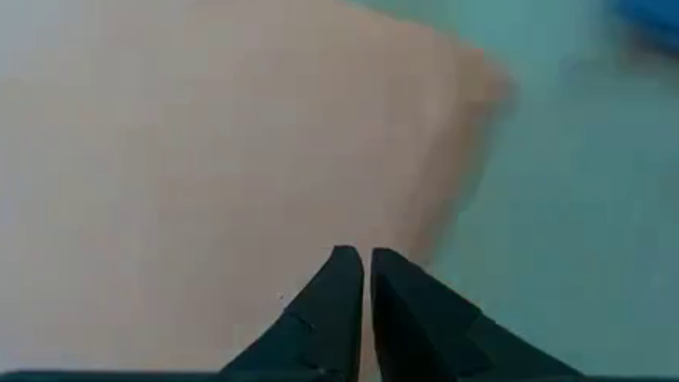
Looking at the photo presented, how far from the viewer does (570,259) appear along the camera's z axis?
181 millimetres

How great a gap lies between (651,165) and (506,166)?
5.1 cm

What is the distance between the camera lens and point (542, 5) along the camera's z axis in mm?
208

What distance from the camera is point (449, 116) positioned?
198 mm

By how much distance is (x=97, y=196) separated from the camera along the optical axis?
0.201 metres

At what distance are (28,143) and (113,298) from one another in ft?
0.264

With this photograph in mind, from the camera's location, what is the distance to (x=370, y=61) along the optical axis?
0.208 meters

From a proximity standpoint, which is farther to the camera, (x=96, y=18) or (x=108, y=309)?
(x=96, y=18)

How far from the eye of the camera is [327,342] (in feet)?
0.215

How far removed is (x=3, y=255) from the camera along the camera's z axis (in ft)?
0.645

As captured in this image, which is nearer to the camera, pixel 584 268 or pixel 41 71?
pixel 584 268

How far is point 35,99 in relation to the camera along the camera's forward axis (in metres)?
0.216

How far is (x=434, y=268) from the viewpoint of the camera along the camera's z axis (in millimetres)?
183

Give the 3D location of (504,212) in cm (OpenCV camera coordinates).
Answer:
(5.9, 0.8, 18.7)

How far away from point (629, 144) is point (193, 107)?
6.66 inches

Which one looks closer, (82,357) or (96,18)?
(82,357)

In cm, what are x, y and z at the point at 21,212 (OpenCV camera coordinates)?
(-13.2, 0.9, 20.1)

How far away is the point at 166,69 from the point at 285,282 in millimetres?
106

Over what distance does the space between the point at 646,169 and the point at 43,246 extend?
0.232 metres

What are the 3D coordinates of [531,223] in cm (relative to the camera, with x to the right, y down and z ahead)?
(6.8, 1.1, 18.5)

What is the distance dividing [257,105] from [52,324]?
11.7 cm
